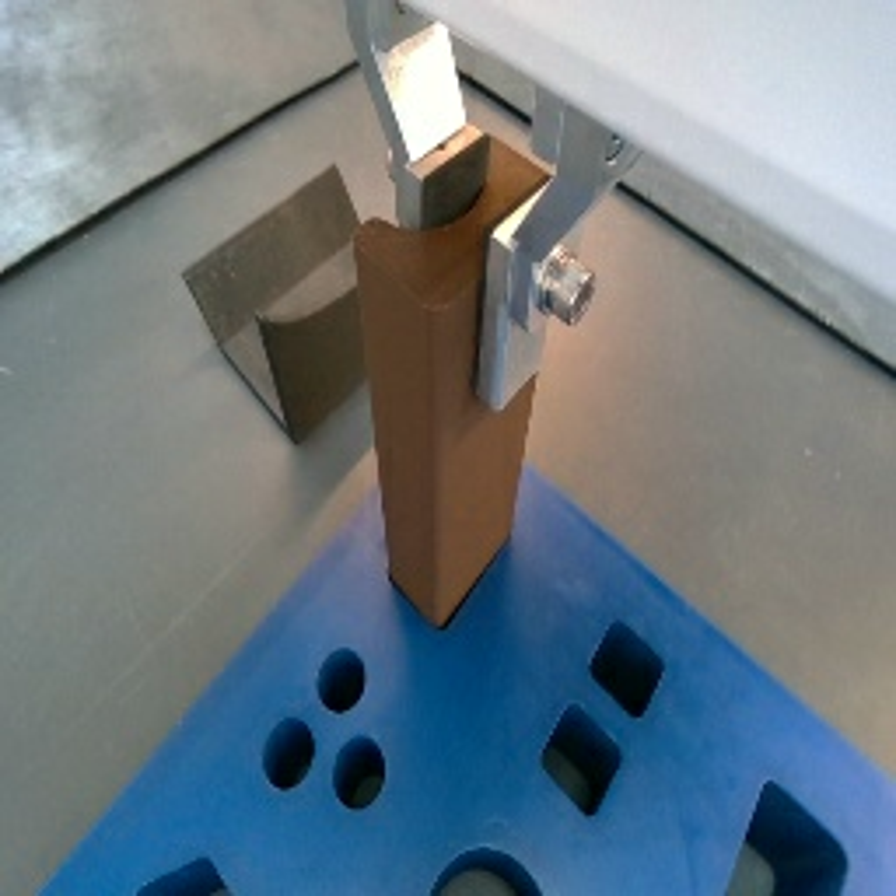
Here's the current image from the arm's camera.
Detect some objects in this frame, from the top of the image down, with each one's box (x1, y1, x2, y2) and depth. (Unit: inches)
1. gray metal bracket: [182, 168, 364, 441], 14.1 in
2. blue board with holes: [46, 472, 896, 896], 8.4 in

